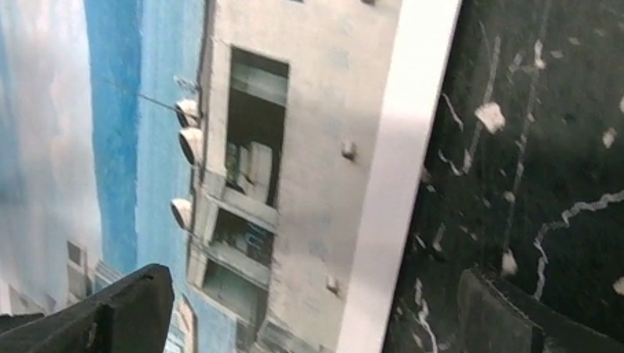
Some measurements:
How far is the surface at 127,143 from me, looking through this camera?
The depth is 8.7 inches.

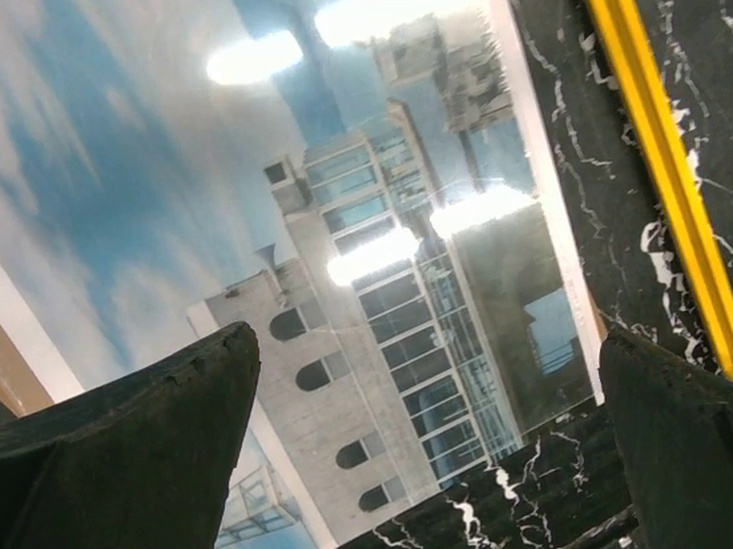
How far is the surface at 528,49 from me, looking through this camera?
The depth is 12.5 inches.

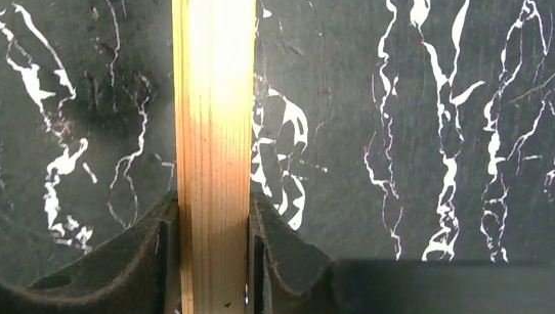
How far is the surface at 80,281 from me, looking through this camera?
The depth is 2.8 inches.

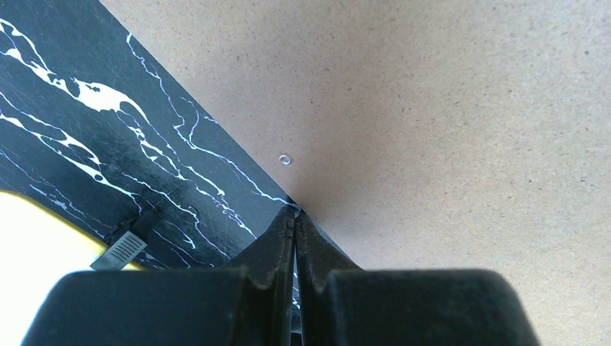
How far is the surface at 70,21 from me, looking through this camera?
The depth is 4.3 inches.

